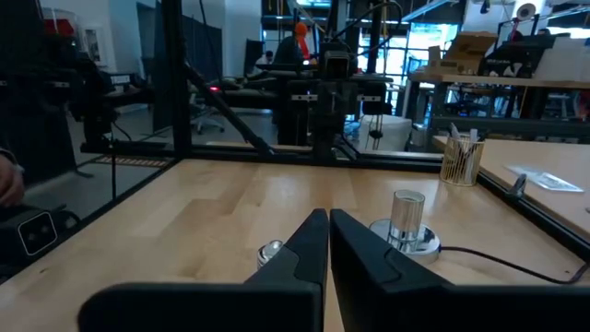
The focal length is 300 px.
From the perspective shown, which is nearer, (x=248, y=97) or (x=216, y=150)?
(x=216, y=150)

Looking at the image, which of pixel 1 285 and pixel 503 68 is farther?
pixel 503 68

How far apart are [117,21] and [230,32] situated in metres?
1.683

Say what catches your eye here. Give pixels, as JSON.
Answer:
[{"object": "bulb", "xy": [270, 251]}]

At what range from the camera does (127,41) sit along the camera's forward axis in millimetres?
4612

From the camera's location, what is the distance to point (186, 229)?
0.448 metres

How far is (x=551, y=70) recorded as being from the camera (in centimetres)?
204.6

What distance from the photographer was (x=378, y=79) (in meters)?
0.568

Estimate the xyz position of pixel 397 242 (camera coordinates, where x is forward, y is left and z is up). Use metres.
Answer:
(0.404, -0.134, -0.099)

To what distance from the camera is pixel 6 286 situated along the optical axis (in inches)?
12.78

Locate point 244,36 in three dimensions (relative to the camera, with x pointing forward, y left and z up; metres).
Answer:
(5.080, 0.911, 2.236)

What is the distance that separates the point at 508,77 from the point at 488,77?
0.158 meters

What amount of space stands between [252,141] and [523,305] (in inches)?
28.60

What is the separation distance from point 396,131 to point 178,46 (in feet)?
5.790

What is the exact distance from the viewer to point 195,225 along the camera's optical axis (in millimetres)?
461

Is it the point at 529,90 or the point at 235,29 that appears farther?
the point at 235,29

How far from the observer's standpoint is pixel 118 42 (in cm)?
451.2

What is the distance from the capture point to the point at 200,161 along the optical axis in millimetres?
749
